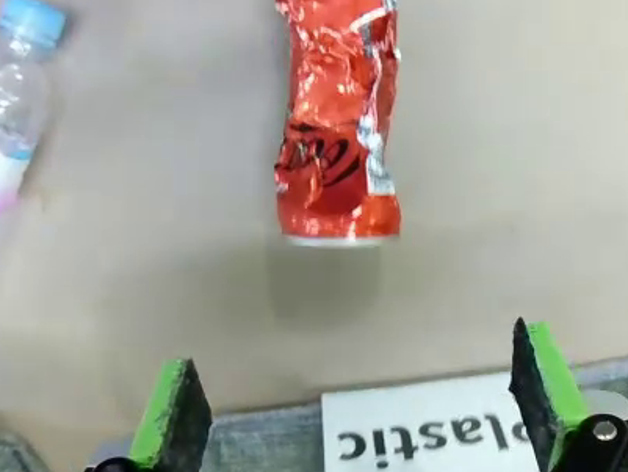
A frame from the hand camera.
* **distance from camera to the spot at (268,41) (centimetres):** 25.1
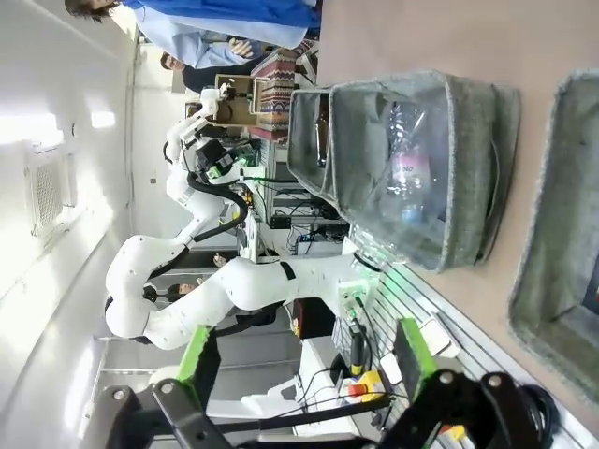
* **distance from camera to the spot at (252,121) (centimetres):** 226.0
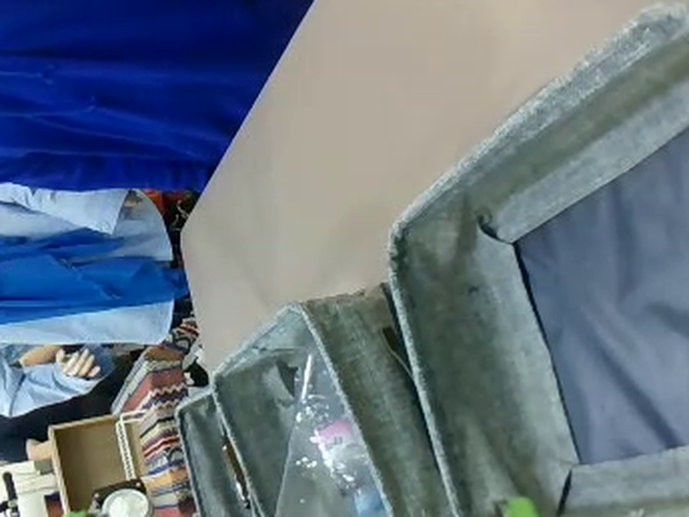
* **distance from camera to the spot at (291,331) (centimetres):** 63.3
